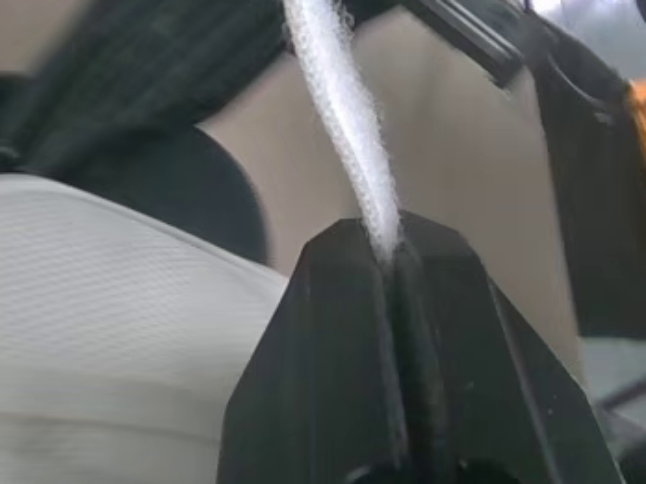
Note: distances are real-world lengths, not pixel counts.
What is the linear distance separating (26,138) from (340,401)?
91 millimetres

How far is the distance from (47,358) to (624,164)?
85.3 centimetres

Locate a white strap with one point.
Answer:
[310,10]

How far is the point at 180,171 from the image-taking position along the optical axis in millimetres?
150

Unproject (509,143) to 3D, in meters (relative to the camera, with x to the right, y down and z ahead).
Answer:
(0.074, -0.039, 0.291)

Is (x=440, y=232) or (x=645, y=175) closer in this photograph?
(x=440, y=232)

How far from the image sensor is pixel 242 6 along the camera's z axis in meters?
0.139

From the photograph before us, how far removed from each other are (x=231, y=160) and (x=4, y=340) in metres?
0.070

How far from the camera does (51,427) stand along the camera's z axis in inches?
4.08

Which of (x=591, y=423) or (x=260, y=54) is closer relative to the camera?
(x=591, y=423)

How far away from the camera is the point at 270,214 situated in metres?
0.181

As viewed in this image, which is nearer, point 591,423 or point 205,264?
point 591,423

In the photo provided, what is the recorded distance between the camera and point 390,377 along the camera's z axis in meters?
0.064

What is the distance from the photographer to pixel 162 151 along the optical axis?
0.485 ft

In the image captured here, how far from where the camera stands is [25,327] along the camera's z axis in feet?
0.354

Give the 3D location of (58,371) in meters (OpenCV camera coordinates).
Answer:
(-0.040, 0.019, 0.109)

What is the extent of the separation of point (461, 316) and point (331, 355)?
13mm

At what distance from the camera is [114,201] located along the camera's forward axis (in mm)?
135
